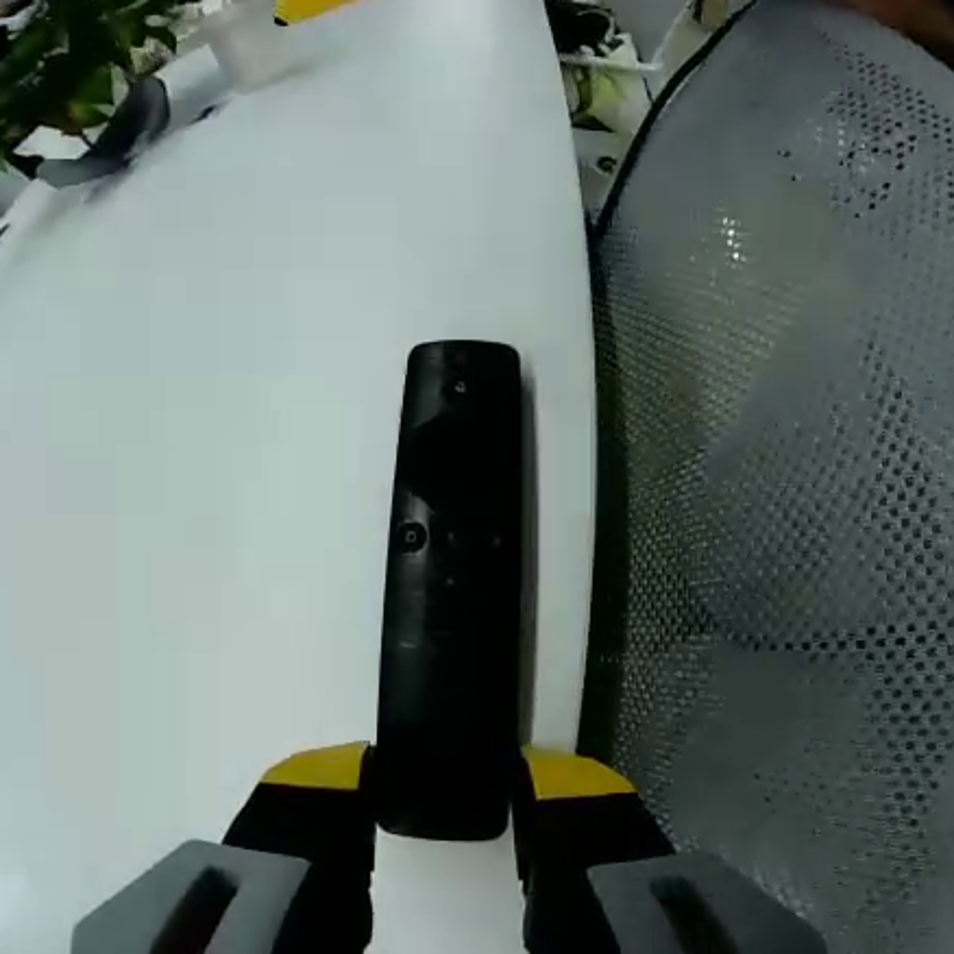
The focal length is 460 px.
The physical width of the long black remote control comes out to thirty-five millimetres.
